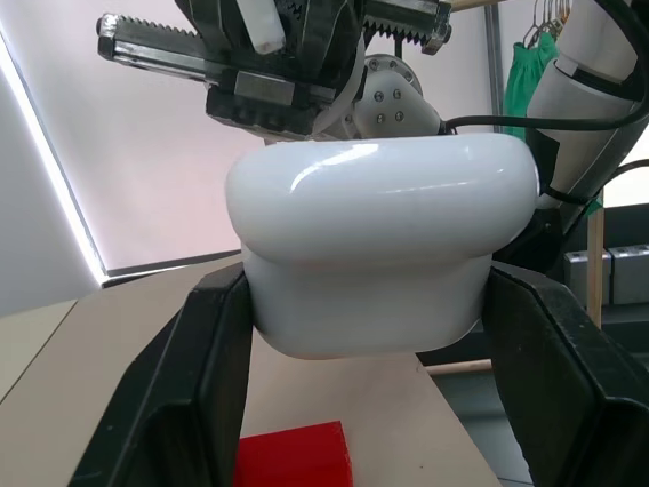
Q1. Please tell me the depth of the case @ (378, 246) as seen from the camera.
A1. 7.4 cm, roughly.

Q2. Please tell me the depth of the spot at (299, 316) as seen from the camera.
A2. 8.9 cm, roughly.

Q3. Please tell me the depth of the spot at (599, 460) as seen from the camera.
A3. 6.1 cm, roughly.

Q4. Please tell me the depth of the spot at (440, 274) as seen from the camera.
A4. 8.6 cm, roughly.

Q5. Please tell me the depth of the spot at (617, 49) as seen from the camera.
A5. 24.8 cm, roughly.

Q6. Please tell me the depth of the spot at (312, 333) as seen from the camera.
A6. 9.1 cm, roughly.

